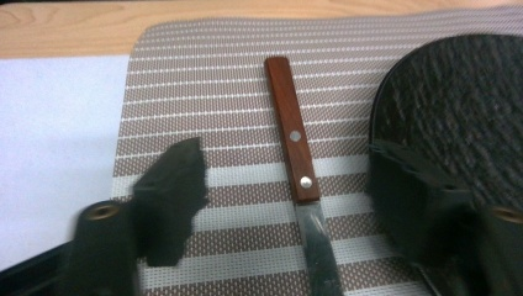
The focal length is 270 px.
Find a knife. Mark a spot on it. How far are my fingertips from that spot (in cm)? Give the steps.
Where the fingertips would meet: at (284, 166), depth ≈ 11.4 cm
Knife: at (322, 268), depth ≈ 12.1 cm
Ahead = object depth − fingertip depth = 12.1 − 11.4 = 0.7 cm
Right of the fingertips ≈ 1.8 cm
Down from the fingertips ≈ 4.7 cm
Straight-line distance = √(ahead² + right² + down²) = √(0.7² + 1.8² + 4.7²) = 5.1 cm
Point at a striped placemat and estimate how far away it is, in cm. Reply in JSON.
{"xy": [196, 91], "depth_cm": 17.5}
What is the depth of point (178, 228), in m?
0.08
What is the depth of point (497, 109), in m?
0.16
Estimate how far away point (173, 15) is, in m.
0.24
